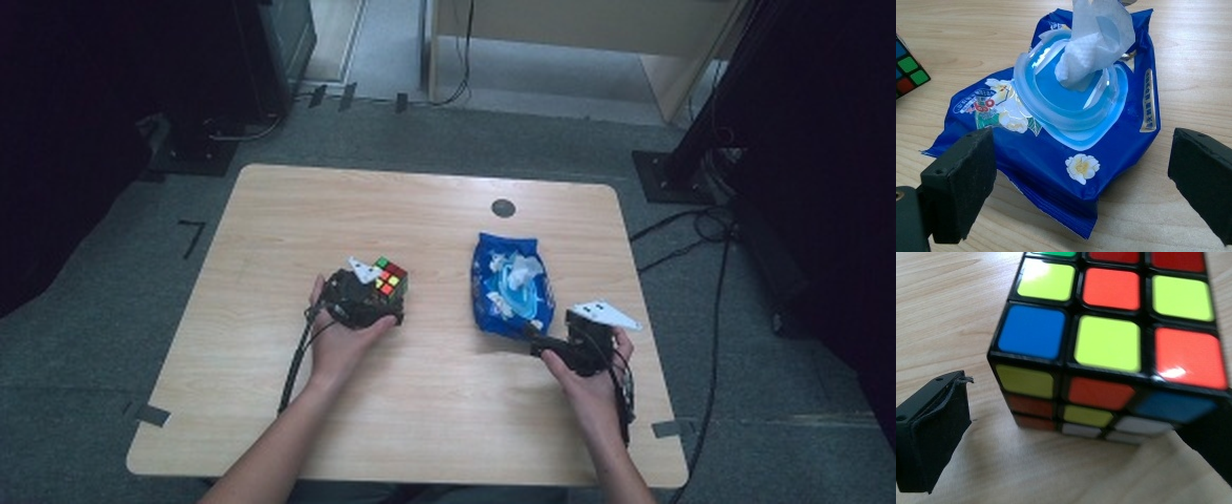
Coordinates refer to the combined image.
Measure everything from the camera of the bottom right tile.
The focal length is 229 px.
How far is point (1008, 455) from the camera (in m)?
0.099
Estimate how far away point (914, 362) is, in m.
0.121
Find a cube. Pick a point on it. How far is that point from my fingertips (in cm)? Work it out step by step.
Where the fingertips would meet: at (1064, 382), depth ≈ 11.2 cm
Cube: at (1109, 346), depth ≈ 5.1 cm
Forward = object depth - fingertip depth = 5.1 - 11.2 = -6.1 cm
Right of the fingertips ≈ 0.5 cm
Down from the fingertips ≈ -0.9 cm
Distance = √(forward² + right² + down²) = √((-6.1)² + 0.5² + (-0.9)²) = 6.2 cm
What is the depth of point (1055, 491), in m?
0.092
